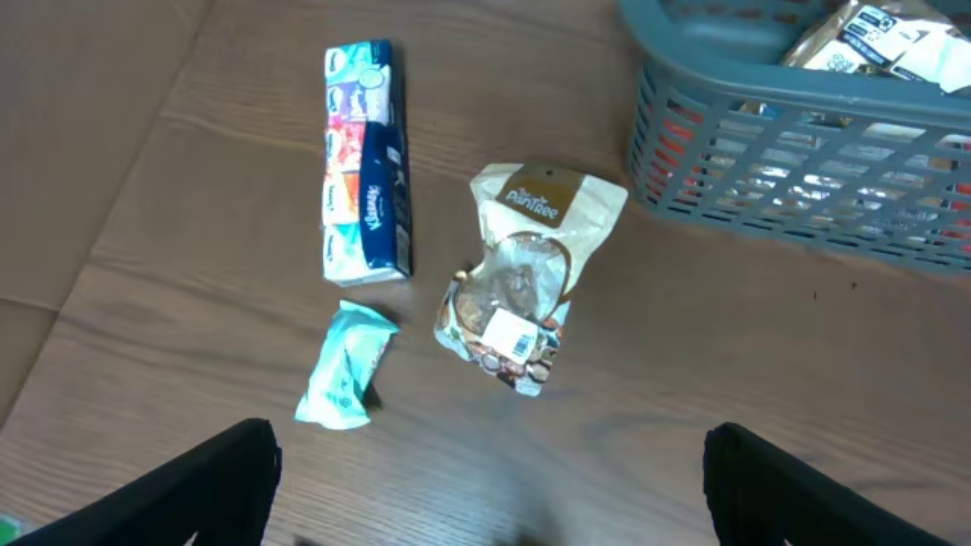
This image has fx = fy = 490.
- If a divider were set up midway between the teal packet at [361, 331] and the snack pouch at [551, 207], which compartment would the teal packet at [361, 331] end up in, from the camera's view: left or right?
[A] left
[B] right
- A
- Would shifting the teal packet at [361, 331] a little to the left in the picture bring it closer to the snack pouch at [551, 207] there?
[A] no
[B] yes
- A
